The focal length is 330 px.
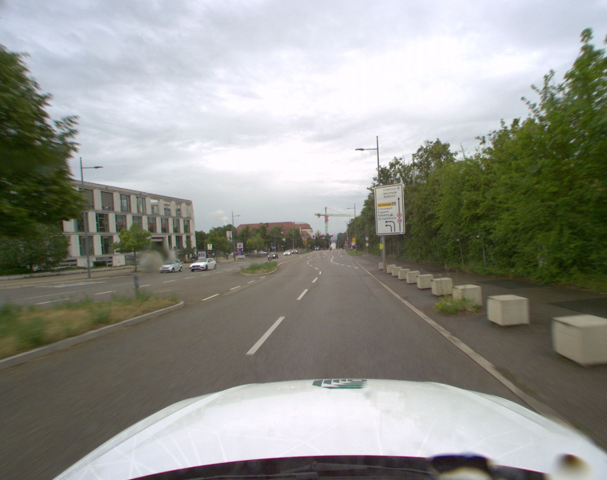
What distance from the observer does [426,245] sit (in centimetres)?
2492

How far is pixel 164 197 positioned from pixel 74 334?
261ft

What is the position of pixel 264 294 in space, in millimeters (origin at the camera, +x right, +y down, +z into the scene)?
(-1327, 1945, 12202)

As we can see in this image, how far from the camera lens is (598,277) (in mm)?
8096

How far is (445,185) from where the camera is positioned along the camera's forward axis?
68.4 feet

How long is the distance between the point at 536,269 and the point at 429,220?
11.5 meters

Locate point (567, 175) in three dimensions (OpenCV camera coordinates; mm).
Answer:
(8725, -2105, 10233)

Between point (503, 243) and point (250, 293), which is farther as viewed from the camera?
point (503, 243)

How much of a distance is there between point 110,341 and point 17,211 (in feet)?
12.9

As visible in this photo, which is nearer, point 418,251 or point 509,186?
point 509,186

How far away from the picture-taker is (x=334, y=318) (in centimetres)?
739

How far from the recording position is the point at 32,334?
5778 mm

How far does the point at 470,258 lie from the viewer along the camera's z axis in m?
19.4

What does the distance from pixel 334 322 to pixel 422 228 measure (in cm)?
1706

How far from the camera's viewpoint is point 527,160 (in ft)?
29.6

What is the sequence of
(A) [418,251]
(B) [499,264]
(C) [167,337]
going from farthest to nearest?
1. (A) [418,251]
2. (B) [499,264]
3. (C) [167,337]

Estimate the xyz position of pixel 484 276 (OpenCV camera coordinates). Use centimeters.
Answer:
(762, 150, 1323)

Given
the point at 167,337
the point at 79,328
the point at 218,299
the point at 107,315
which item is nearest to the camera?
the point at 167,337

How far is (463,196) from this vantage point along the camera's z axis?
15.8 metres

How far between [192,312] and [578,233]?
11.4 meters

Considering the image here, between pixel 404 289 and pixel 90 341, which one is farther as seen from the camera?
pixel 404 289

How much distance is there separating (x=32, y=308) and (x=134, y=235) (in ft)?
108

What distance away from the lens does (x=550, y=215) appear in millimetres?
10218
